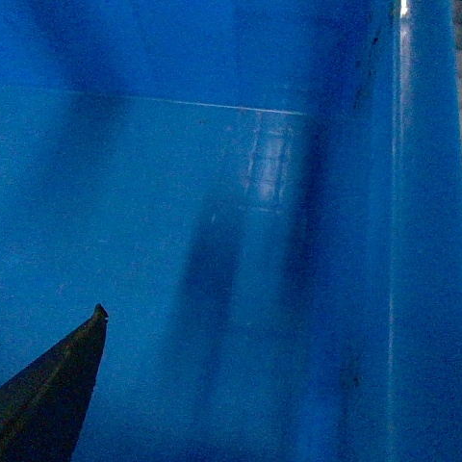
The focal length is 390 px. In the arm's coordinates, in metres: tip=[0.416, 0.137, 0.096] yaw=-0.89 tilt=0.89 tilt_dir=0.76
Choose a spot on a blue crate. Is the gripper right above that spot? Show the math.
Blue crate: at (228, 172)
Where the gripper would land: (263, 357)
Error right in the picture ≈ -0.021 m
Error up in the picture ≈ 0.121 m
Picture right, in the arm's axes = (cos(yaw), sin(yaw)) = (cos(-0.89), sin(-0.89)) = (0.629, -0.777)
Picture up, in the arm's axes = (-sin(yaw), cos(yaw)) = (0.777, 0.629)
Move = error right · picture right + error up · picture up = -0.021 · (0.629, -0.777) + 0.121 · (0.777, 0.629) = (0.081, 0.092) m
New position = tip + move = (0.416, 0.137) + (0.081, 0.092) = (0.497, 0.229) m
Length of the move = √(0.081² + 0.092²) = 0.123 m
Lined up (within 0.02 m)? 0.123 ≥ 0.02, so no
